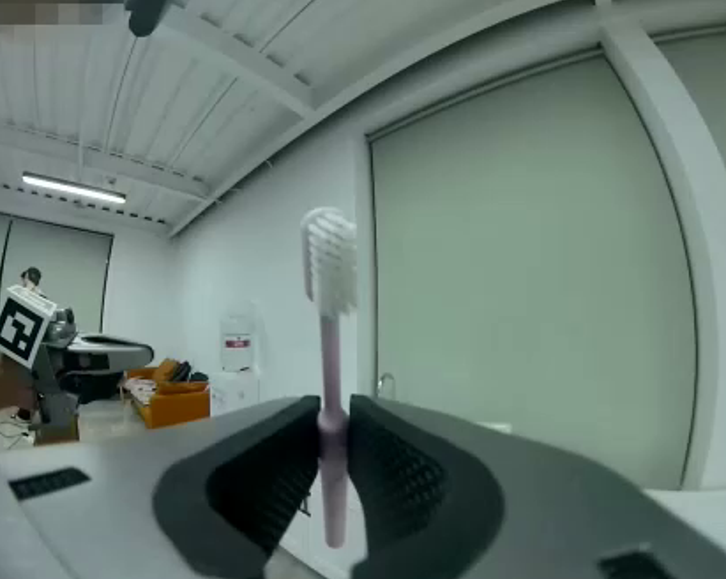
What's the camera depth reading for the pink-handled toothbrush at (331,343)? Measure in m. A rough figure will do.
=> Around 0.1 m
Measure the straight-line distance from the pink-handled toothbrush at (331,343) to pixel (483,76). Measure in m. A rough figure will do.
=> Around 1.8 m
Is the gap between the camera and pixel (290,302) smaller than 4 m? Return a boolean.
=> True
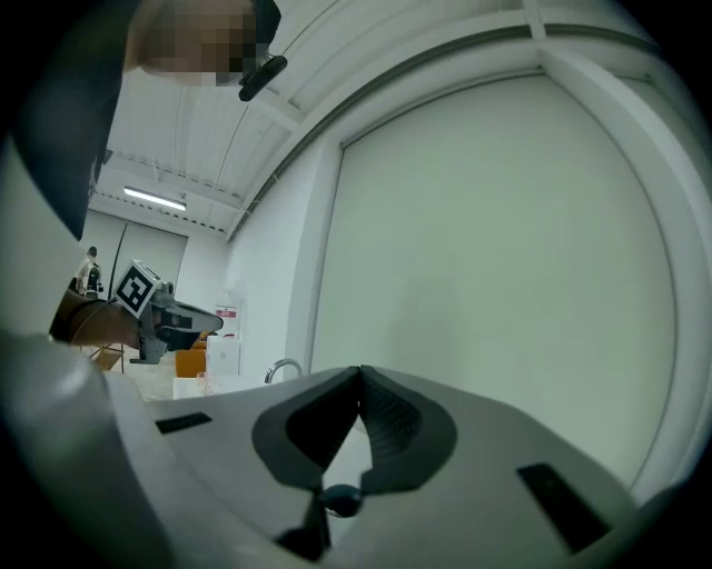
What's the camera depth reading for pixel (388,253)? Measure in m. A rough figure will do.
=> Around 0.7 m
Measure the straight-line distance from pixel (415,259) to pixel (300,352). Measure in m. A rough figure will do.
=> Around 0.7 m
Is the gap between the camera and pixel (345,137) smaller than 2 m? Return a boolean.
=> True
